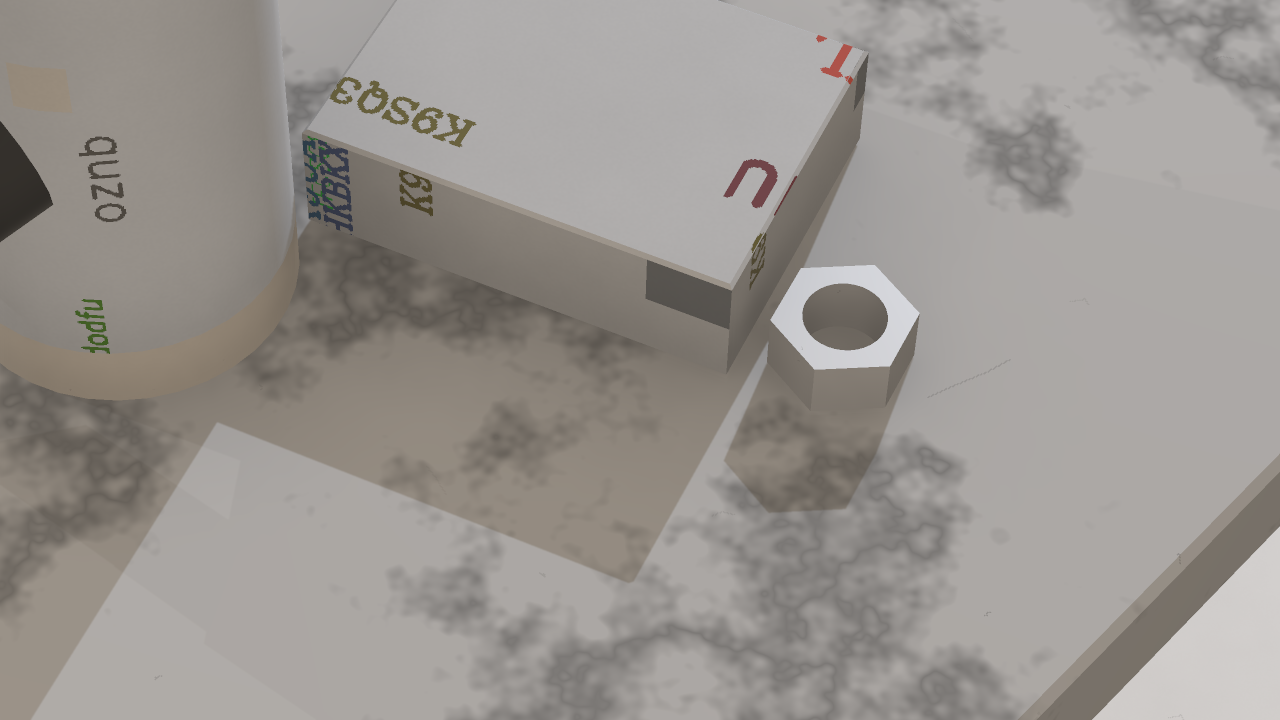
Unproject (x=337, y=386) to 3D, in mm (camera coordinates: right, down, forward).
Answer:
(-60, 5, 697)

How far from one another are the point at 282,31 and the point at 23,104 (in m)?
0.135

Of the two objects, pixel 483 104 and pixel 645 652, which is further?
pixel 483 104

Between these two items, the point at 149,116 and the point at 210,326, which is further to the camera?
the point at 210,326

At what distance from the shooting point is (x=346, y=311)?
708 millimetres

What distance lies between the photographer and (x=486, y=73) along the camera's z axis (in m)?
0.711

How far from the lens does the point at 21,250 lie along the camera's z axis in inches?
26.03

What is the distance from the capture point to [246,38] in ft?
2.094

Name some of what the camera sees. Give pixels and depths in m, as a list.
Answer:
- nut (844, 307): 0.704 m

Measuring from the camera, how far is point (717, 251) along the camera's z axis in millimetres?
684

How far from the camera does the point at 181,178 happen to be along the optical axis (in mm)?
648

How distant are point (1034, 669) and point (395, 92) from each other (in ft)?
0.567

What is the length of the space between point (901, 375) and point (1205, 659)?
0.857 metres

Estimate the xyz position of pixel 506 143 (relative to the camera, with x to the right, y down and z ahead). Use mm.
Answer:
(-27, -43, 700)

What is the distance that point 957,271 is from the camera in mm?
718

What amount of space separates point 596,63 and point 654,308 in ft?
0.180

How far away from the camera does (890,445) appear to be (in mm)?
691

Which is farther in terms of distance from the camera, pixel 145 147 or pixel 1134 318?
pixel 1134 318
